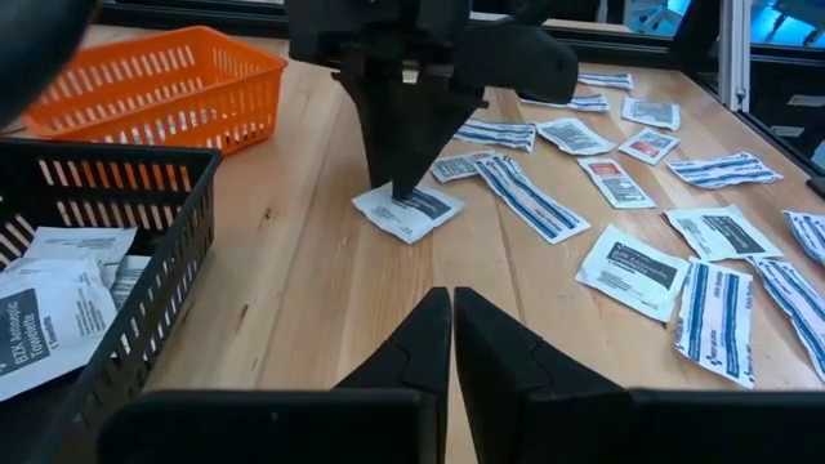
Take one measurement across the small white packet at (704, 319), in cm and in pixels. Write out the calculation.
Physical size: about 3.7 cm
Opposite edges: (678, 315), (749, 328)
Apparent size = sqrt((749 - 678)^2 + (328 - 315)^2) = 72 px
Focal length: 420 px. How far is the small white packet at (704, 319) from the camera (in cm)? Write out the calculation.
Depth = focal length * physical size / apparent size = 420 * 3.7 / 72 = 21.6 cm
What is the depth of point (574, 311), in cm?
22.0
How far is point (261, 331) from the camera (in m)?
0.198
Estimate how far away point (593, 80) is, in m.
0.467
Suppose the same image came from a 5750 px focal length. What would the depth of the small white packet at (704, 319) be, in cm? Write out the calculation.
Depth = focal length * physical size / apparent size = 5750 * 3.7 / 72 = 295.5 cm
